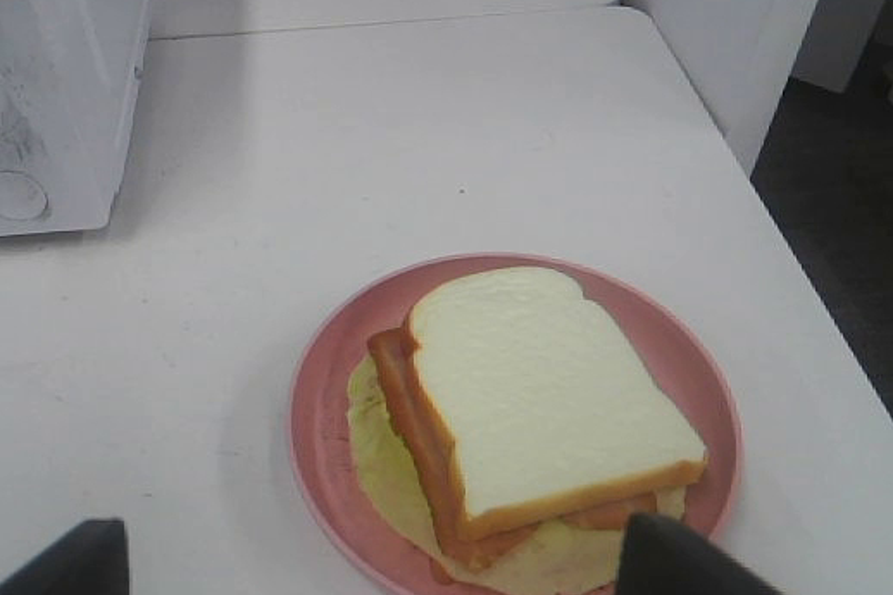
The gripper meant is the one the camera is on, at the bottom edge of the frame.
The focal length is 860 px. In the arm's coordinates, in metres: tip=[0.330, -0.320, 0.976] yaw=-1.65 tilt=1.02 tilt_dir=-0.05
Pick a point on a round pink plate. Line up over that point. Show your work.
Round pink plate: pixel (337, 380)
Spot straight below the gripper: below the picture
Offset right in the picture: about -0.019 m
Offset up in the picture: about 0.205 m
Picture right, in the arm's axes = (cos(yaw), sin(yaw)) = (cos(-1.65), sin(-1.65)) = (-0.079, -0.997)
Picture up, in the arm's axes = (-sin(yaw), cos(yaw)) = (0.997, -0.079)
Move = offset right * picture right + offset up * picture up = -0.019 * (-0.079, -0.997) + 0.205 * (0.997, -0.079) = (0.206, 0.003) m
Goal = tip + move = (0.330, -0.320) + (0.206, 0.003) = (0.536, -0.317) m
Distance to move = sqrt(0.206^2 + 0.003^2) = 0.206 m
Lined up before moving (within 0.02 m)? 0.206 >= 0.02, so no
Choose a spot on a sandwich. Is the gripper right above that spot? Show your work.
Sandwich: pixel (535, 406)
Spot straight below the gripper: below the picture
Offset right in the picture: about 0.069 m
Offset up in the picture: about 0.162 m
Picture right, in the arm's axes = (cos(yaw), sin(yaw)) = (cos(-1.65), sin(-1.65)) = (-0.079, -0.997)
Picture up, in the arm's axes = (-sin(yaw), cos(yaw)) = (0.997, -0.079)
Move = offset right * picture right + offset up * picture up = 0.069 * (-0.079, -0.997) + 0.162 * (0.997, -0.079) = (0.156, -0.082) m
Goal = tip + move = (0.330, -0.320) + (0.156, -0.082) = (0.486, -0.402) m
Distance to move = sqrt(0.156^2 + (-0.082)^2) = 0.176 m
Lined up (within 0.02 m)? 0.176 >= 0.02, so no
